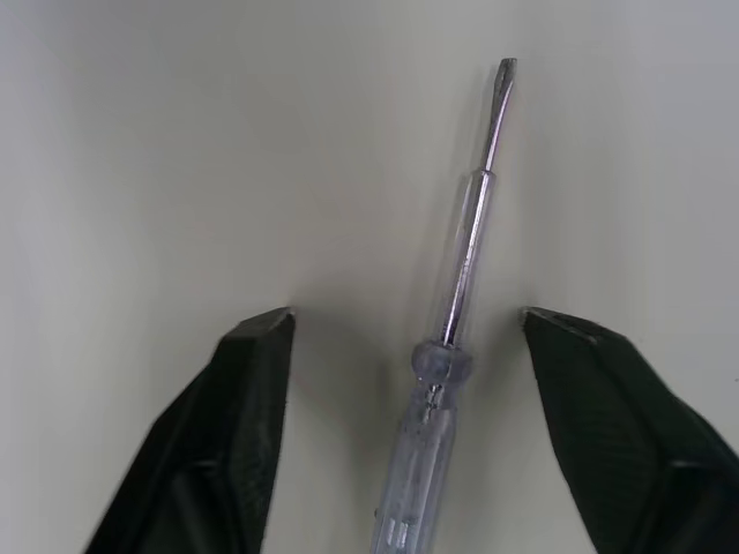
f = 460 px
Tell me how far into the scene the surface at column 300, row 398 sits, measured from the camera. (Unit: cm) Somewhere near 10.1cm.
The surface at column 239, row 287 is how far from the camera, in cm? The surface at column 239, row 287 sits about 9.9cm away.
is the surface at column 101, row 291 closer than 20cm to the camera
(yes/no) yes
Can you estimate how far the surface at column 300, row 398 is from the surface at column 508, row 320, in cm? Somewhere around 4.9cm.
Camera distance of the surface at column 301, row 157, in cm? Somewhere near 9.7cm.
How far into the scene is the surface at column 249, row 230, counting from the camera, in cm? I'd estimate 9.8cm.
